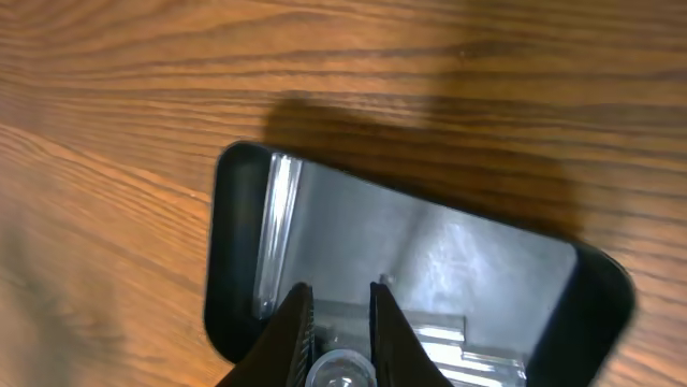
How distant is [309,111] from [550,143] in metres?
0.122

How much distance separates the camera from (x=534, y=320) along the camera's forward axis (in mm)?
172

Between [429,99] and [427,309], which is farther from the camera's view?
[427,309]

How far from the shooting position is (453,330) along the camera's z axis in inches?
7.46

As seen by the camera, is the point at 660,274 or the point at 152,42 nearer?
the point at 660,274

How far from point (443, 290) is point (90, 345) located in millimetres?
356

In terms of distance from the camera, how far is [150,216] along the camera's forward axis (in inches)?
10.61

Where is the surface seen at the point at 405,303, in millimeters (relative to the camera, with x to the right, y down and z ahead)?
(35, 60, 199)

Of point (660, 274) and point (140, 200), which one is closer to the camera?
point (660, 274)

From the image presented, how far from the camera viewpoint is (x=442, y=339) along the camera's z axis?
0.193m

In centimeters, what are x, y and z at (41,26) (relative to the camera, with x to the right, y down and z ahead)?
(-23.7, -13.4, 27.3)

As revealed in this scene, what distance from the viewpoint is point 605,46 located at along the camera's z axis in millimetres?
142

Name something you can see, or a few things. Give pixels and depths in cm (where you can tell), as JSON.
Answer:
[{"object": "test tube", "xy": [342, 370]}, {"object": "black tray", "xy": [232, 253], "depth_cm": 20.6}]

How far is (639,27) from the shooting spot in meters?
0.137

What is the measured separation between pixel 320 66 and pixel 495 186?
4.36 inches

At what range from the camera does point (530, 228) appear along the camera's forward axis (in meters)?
0.156

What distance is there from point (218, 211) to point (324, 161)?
0.211 feet

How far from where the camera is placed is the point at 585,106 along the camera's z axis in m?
0.149
